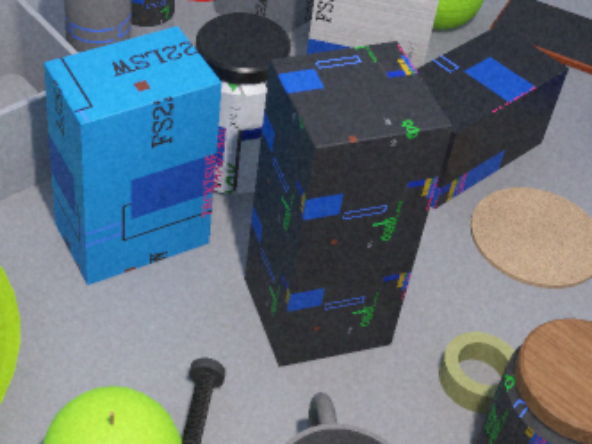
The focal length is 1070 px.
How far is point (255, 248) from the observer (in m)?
0.72

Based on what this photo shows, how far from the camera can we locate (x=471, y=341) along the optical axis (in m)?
0.72

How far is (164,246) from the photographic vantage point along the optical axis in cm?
75.4

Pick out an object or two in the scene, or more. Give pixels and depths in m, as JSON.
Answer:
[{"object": "box", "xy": [341, 198], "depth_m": 0.607}, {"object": "phone", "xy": [571, 38], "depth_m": 0.976}]

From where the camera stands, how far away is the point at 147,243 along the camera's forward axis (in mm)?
741

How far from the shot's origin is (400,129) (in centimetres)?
58.5

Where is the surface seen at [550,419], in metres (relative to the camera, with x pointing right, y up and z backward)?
(0.128, -0.100, -0.587)

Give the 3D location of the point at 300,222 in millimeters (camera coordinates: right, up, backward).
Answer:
(2, 0, -616)

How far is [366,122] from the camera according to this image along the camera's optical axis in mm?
586

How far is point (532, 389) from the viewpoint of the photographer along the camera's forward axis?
1.937 ft

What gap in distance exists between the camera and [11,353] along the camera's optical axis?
668 mm
